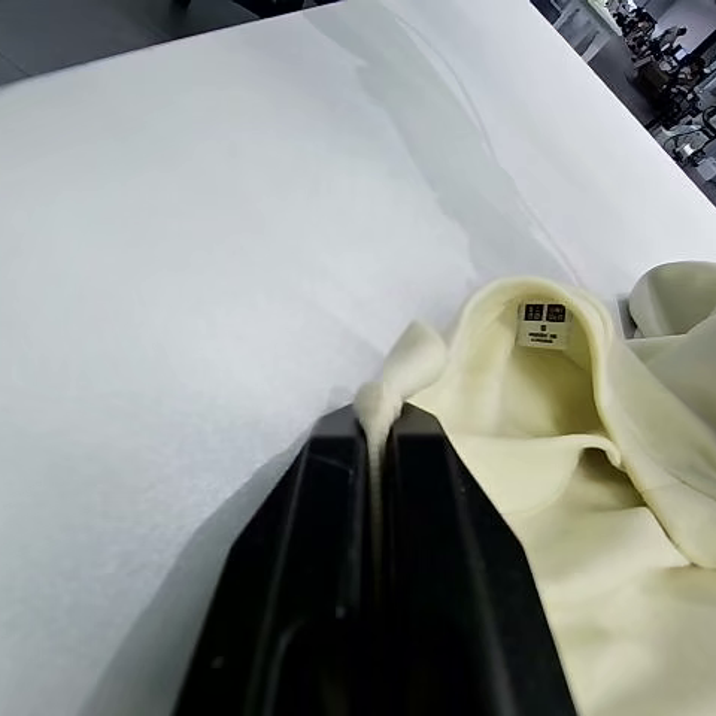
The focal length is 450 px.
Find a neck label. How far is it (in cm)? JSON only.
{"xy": [545, 324], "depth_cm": 12.7}
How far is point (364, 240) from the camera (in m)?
0.152
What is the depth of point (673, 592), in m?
0.105
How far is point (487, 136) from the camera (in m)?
0.264
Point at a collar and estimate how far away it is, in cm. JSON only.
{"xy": [497, 349], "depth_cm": 12.6}
